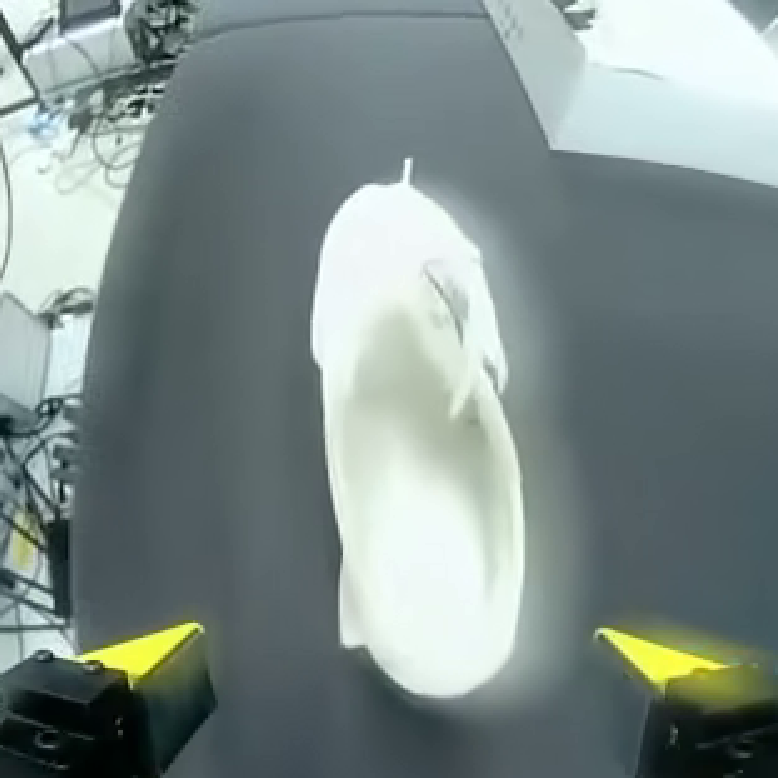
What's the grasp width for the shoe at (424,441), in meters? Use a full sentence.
The width across the shoe at (424,441) works out to 0.075 meters.
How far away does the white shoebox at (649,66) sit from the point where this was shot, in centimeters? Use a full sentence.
The z-distance from the camera to the white shoebox at (649,66) is 29.3 centimeters.
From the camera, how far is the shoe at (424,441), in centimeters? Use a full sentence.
The depth of the shoe at (424,441) is 22.2 centimeters.
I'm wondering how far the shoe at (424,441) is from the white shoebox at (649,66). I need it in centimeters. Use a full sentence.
In the real scene, the white shoebox at (649,66) and the shoe at (424,441) are separated by 34.6 centimeters, point to point.
